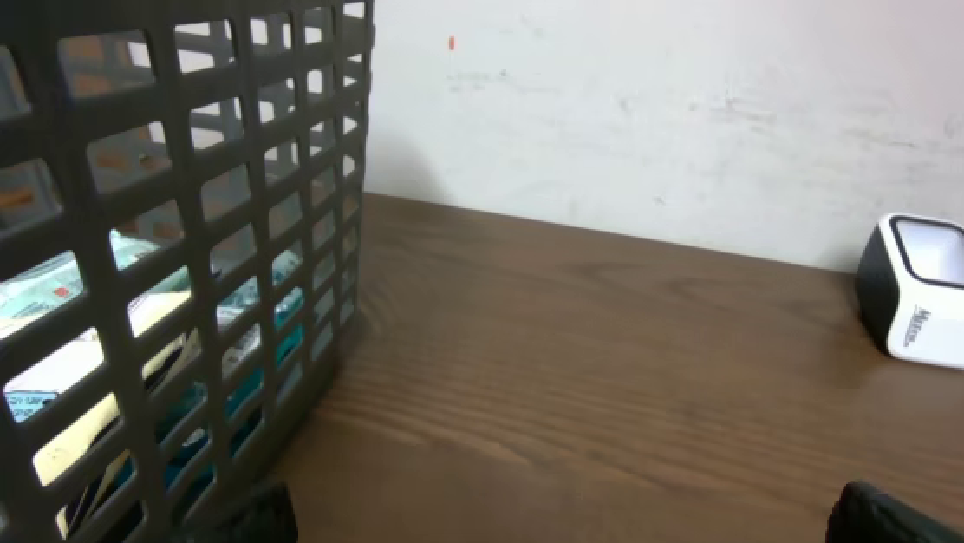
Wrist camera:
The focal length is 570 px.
Does the end effector need a leftward or rightward shift to align with the grey basket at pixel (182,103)? Answer: Left
how much up/down does the arm need to go, in the tool frame, to face the grey basket straight on Answer: Up: 2.2 inches
how far do I still have to push forward to be even with the grey basket Answer: About 3.7 inches
